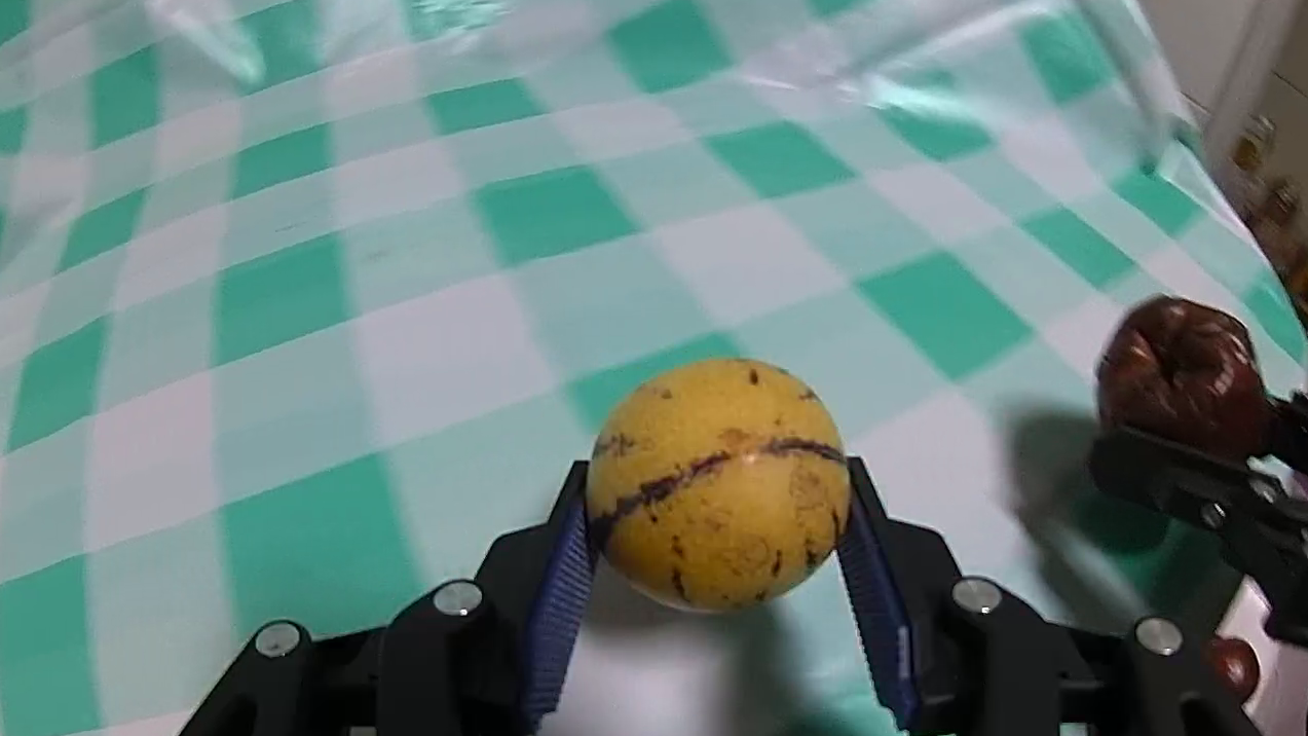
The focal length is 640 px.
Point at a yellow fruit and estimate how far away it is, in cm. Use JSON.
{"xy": [720, 473], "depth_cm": 9.1}
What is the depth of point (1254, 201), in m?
1.959
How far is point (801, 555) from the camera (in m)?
0.094
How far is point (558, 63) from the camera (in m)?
0.342
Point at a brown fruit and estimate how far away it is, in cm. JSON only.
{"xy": [1176, 375], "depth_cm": 13.3}
